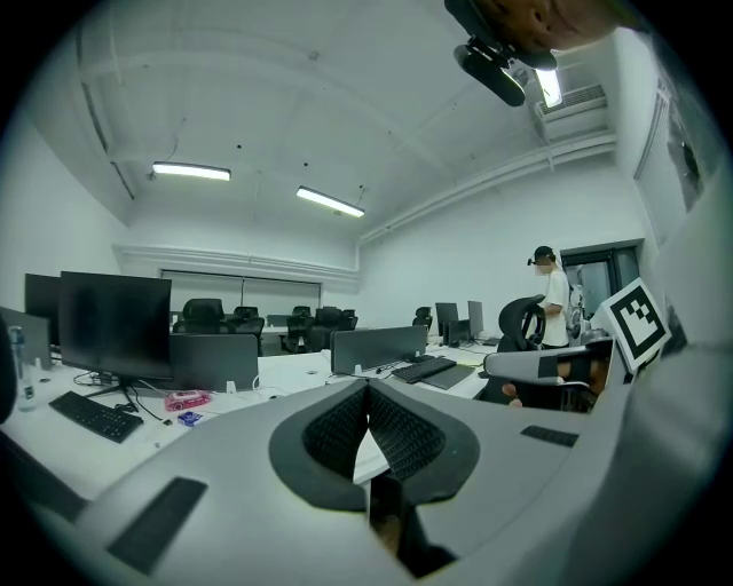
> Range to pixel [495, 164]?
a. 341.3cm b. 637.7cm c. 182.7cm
c. 182.7cm
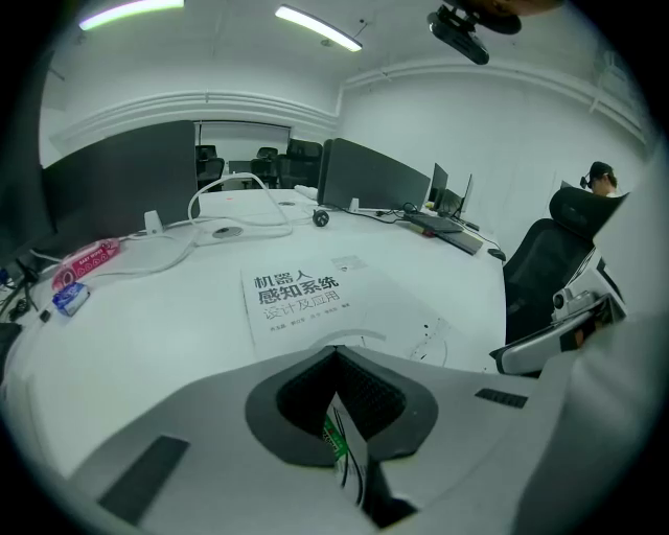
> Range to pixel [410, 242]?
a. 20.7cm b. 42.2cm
b. 42.2cm
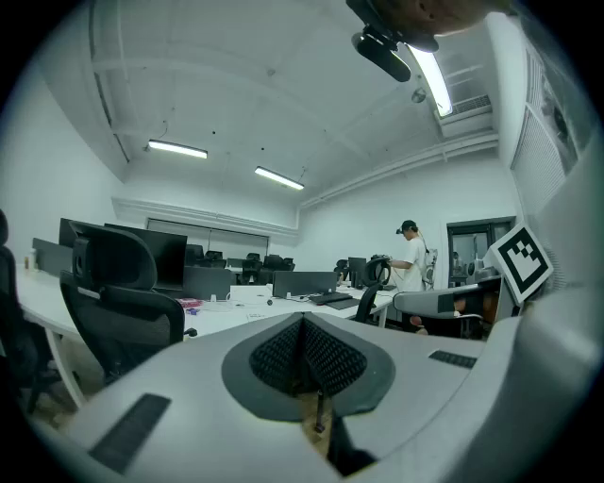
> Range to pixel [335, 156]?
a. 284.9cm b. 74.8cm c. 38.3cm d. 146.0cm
a. 284.9cm
